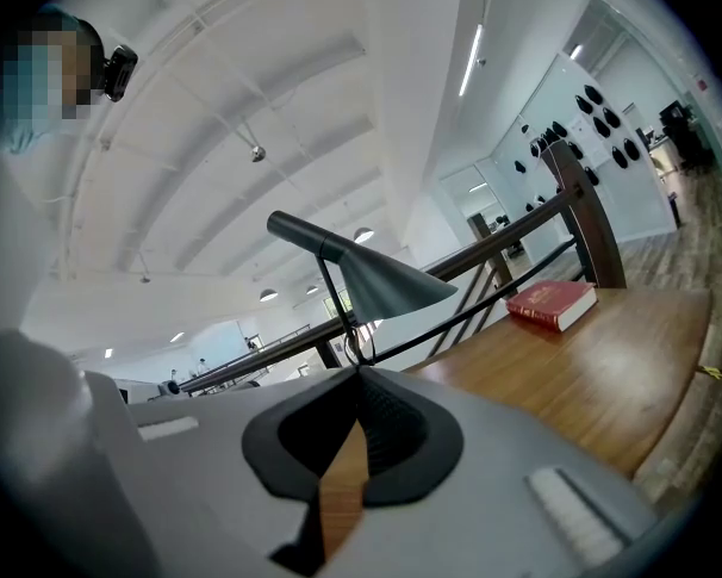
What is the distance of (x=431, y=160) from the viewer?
252.9 centimetres

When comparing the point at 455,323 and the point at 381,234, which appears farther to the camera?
the point at 381,234

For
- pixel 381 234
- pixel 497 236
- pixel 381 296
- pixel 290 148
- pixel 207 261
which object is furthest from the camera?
pixel 381 234

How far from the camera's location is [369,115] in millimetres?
2946

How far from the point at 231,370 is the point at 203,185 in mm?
3809

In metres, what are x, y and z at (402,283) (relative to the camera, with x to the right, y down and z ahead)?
(0.079, -0.011, 0.342)

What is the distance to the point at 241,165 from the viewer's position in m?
2.705

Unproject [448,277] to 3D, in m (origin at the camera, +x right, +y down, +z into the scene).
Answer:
(0.406, -0.053, 0.786)

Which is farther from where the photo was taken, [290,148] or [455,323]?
[290,148]

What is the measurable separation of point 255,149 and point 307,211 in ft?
10.307

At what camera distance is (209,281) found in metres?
4.992

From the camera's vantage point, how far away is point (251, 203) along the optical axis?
3.743 metres

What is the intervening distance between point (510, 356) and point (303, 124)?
4.288m

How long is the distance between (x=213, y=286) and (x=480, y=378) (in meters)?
7.163

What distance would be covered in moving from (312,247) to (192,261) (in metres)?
6.102

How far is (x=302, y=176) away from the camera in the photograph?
3.798 m

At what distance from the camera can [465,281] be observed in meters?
2.070

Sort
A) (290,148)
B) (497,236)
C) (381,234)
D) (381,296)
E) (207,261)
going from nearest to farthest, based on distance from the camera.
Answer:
(381,296) → (497,236) → (290,148) → (207,261) → (381,234)

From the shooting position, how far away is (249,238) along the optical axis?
4.677 m

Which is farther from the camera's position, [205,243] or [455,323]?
[205,243]

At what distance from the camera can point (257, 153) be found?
192.5 centimetres

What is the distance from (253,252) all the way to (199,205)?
250.1 centimetres

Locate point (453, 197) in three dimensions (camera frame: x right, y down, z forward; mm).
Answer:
(2107, -2065, 3543)
